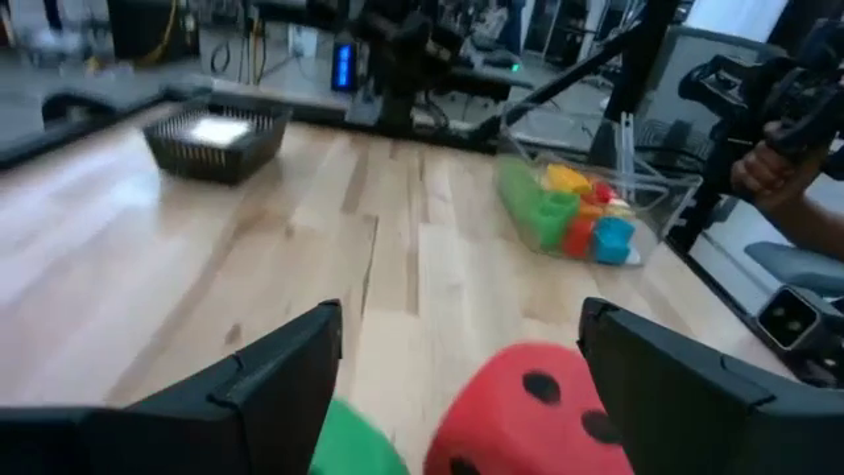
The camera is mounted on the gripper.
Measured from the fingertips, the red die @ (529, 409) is 9 cm away.
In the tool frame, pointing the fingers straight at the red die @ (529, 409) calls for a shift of 3 cm right and 7 cm down.
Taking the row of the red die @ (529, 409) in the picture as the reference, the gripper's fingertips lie above it.
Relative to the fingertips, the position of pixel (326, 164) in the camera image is higher.
